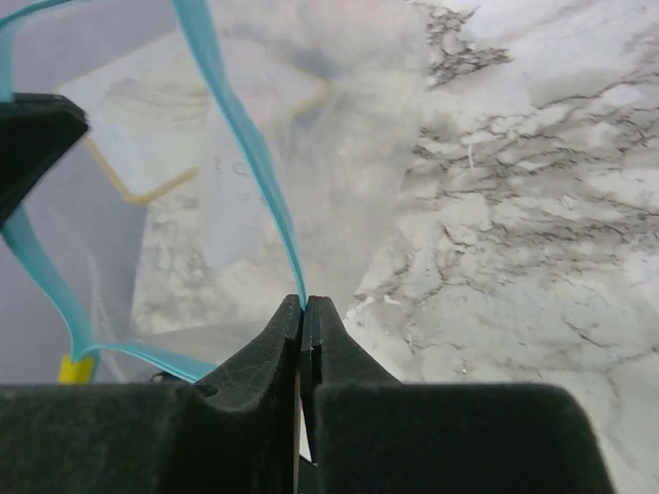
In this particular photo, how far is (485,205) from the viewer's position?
0.333m

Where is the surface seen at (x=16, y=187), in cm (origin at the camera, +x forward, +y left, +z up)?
(17.4, 12.3, 2.3)

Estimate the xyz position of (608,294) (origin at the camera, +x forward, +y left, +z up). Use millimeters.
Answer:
(274, -172, -30)

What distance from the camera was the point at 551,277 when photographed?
29.7cm

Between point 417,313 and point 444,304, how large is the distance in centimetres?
2.6

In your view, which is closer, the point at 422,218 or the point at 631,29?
the point at 631,29

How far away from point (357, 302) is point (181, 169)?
19.1 cm

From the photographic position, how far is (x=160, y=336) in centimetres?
64.0

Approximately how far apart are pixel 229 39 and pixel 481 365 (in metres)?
0.459

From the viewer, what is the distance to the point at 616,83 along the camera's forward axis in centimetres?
28.1

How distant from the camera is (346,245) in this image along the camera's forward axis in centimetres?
42.0

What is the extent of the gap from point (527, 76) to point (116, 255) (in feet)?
2.148

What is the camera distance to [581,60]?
0.296 m

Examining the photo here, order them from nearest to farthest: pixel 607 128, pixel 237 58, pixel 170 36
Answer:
pixel 607 128 < pixel 237 58 < pixel 170 36

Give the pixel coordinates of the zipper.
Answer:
[238,135]

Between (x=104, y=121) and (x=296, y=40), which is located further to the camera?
(x=296, y=40)

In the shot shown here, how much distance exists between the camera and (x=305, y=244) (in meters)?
0.458

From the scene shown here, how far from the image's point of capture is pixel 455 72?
0.358m
